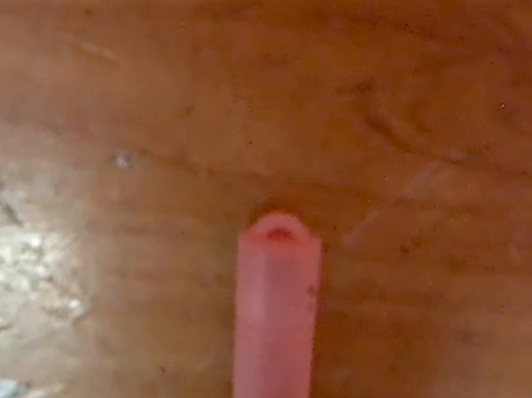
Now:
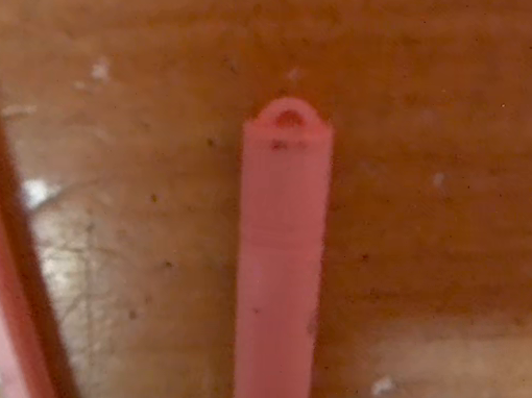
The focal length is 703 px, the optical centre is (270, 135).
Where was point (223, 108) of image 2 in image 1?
[177, 347]
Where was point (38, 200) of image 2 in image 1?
[5, 395]
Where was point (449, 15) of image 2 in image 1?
[375, 303]
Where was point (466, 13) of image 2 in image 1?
[389, 303]
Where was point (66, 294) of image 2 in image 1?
out of view
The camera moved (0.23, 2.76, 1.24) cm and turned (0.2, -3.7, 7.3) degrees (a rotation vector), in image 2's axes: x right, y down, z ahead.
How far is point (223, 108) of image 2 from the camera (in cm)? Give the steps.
In image 1: (177, 347)
Lens distortion: small, but non-square pixels can throw off triangulation
Depth by eye ≈ 7.3 cm
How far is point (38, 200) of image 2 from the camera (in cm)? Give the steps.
In image 1: (5, 395)
Lens distortion: small, but non-square pixels can throw off triangulation
Depth by eye ≈ 7.7 cm
